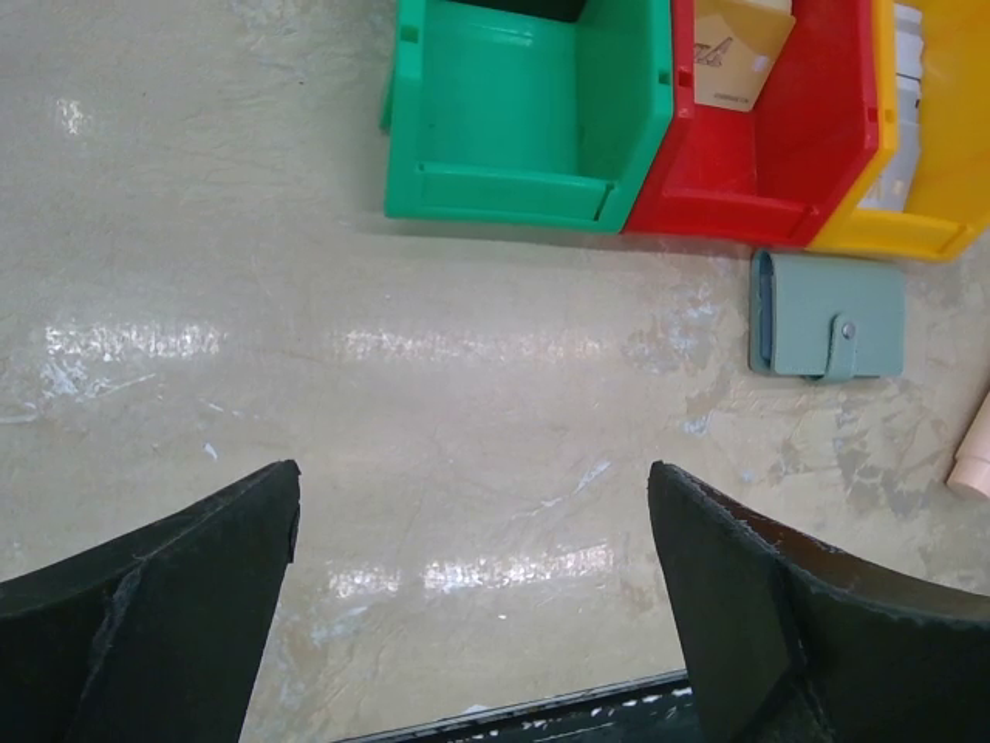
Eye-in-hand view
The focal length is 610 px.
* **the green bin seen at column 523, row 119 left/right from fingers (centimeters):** right by 2.0
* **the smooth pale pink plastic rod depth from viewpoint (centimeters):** 40.1
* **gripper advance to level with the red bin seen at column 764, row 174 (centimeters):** 25.1
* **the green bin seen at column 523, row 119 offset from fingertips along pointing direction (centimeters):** 24.0
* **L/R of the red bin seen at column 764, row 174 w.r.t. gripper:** right
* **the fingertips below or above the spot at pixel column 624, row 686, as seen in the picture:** above
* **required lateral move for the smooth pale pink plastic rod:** right
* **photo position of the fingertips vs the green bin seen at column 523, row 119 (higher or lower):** lower
